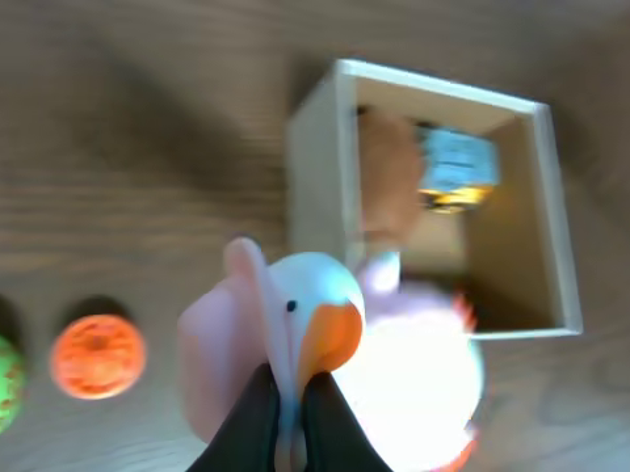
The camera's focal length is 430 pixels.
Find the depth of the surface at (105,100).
13 in
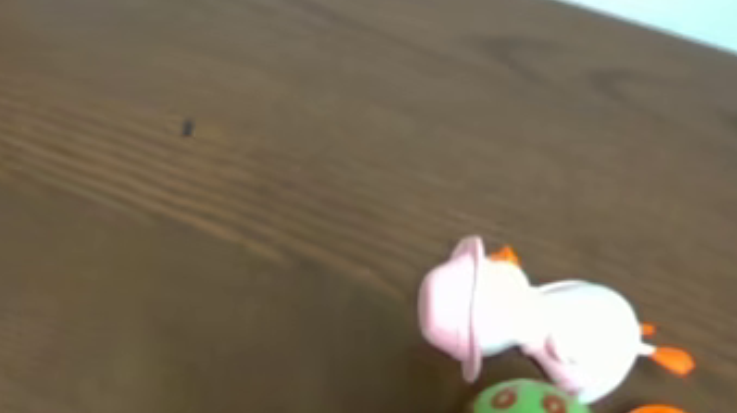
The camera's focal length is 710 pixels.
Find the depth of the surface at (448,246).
16 in
